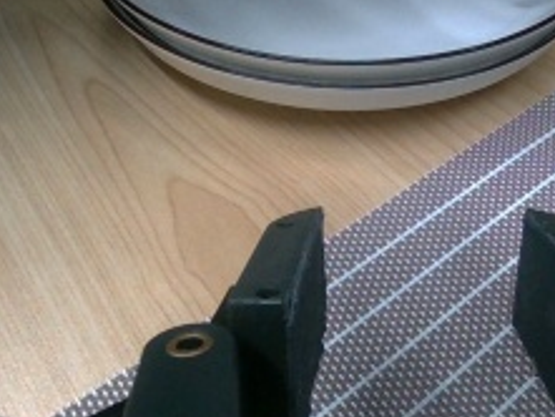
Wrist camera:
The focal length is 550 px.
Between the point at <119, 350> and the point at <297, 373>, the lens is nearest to the point at <297, 373>.
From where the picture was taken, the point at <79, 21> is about 0.23 m away.
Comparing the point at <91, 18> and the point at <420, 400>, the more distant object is the point at <91, 18>.
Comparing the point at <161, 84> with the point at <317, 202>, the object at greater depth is the point at <161, 84>.
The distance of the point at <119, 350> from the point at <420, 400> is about 0.07 m.
